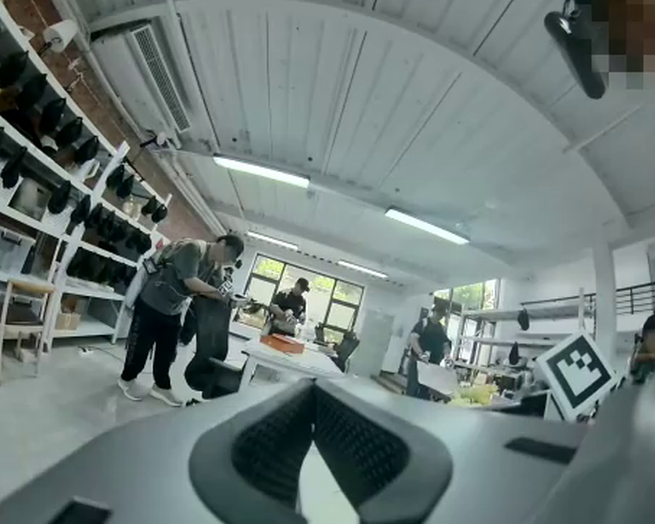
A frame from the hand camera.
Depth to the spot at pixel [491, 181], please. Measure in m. roughly 2.06 m
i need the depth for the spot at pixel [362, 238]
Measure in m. roughly 4.38 m
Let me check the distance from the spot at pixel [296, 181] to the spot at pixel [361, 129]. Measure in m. roughly 0.92 m
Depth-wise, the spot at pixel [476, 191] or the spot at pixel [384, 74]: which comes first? the spot at pixel [384, 74]
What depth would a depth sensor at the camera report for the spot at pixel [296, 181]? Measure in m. roughly 2.45 m
